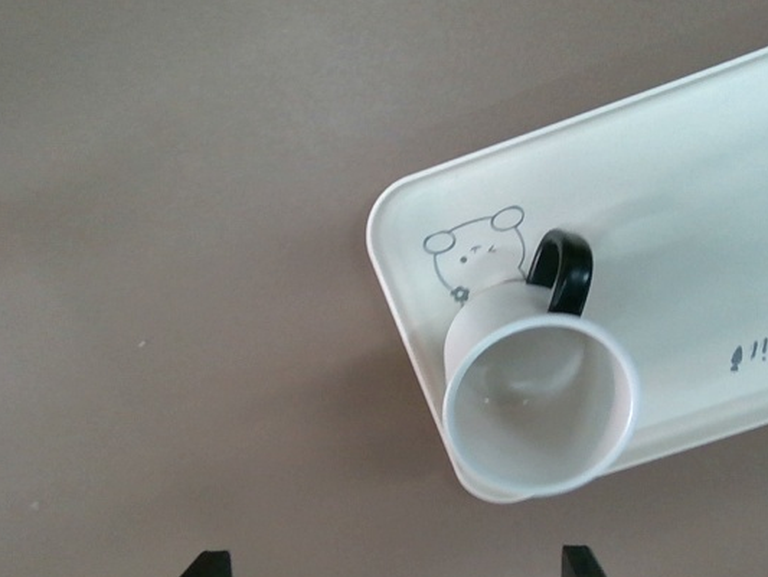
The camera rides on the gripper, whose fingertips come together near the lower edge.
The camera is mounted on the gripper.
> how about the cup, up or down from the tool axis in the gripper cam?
Up
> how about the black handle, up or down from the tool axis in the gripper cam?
Up
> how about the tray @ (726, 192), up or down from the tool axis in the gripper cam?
Up
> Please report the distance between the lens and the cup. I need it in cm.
Roughly 35.2 cm
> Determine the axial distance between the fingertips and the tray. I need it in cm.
Roughly 16.5 cm
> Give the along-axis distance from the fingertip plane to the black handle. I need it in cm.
Roughly 10.3 cm
